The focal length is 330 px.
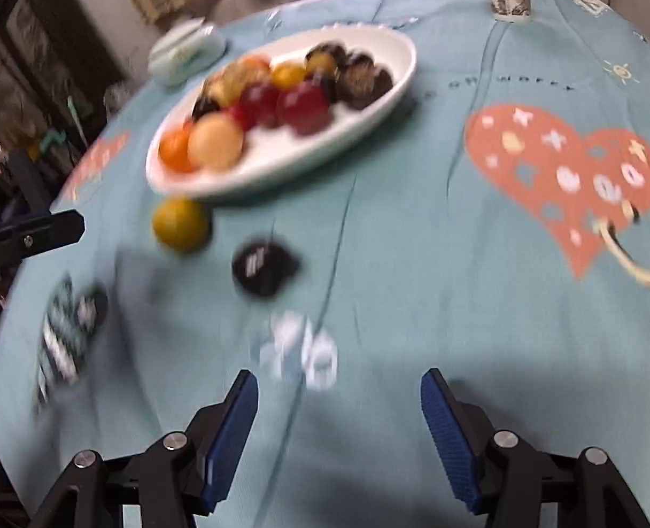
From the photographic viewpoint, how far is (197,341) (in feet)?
0.59

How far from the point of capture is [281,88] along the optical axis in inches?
9.14

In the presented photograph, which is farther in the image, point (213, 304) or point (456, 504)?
point (213, 304)

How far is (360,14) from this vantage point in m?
0.39

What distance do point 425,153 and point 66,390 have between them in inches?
12.97

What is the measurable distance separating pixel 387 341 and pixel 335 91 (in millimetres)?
189

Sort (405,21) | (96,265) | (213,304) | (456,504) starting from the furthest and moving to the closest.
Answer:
(405,21) > (96,265) > (213,304) > (456,504)

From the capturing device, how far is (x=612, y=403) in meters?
0.09

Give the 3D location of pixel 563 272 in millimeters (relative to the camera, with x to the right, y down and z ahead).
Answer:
(118, 2, 133)

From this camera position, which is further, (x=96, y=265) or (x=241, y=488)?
(x=96, y=265)

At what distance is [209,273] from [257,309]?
1.92 inches

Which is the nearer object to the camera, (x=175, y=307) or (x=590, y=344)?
(x=590, y=344)

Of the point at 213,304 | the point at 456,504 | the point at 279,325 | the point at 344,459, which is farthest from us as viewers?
the point at 213,304

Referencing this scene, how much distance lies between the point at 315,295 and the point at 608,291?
6.13 inches

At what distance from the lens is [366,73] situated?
212 mm

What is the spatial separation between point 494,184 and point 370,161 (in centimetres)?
8.0

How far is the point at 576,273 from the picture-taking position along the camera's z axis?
13.0 centimetres

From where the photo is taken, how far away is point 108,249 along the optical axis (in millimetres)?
261

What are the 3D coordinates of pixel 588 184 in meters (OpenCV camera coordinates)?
(0.158, -0.053, 0.148)

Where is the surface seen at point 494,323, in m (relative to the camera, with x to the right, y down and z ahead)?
(0.077, 0.026, 0.134)

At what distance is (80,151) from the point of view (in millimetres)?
1412

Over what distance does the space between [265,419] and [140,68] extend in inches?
68.38

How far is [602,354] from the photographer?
0.351 ft
